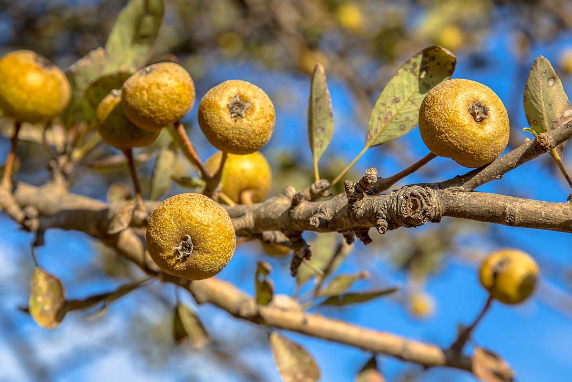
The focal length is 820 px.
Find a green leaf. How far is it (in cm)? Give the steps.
Position in the image: (319, 115)
Edges: (317, 166), (319, 63)
Size in pixels = √((319 − 317)² + (166 − 63)²) = 103 px
Real size ≈ 3.5 cm
Distance = focal length × real size ÷ size in pixels = 820 × 3.5 ÷ 103 = 27.9 cm
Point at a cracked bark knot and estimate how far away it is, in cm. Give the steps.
Position in the image: (415, 206)
Edges: (389, 211), (439, 202)
Size in pixels = √((439 − 389)² + (211 − 202)²) = 51 px
Real size ≈ 1.3 cm
Distance = focal length × real size ÷ size in pixels = 820 × 1.3 ÷ 51 = 20.9 cm
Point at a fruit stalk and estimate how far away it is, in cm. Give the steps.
Position in the image: (134, 175)
Edges: (127, 148), (141, 206)
Size in pixels = √((141 − 127)² + (206 − 148)²) = 60 px
Real size ≈ 2.2 cm
Distance = focal length × real size ÷ size in pixels = 820 × 2.2 ÷ 60 = 30.1 cm
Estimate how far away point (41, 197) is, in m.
0.338
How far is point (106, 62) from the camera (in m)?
0.337
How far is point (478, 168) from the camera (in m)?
0.226
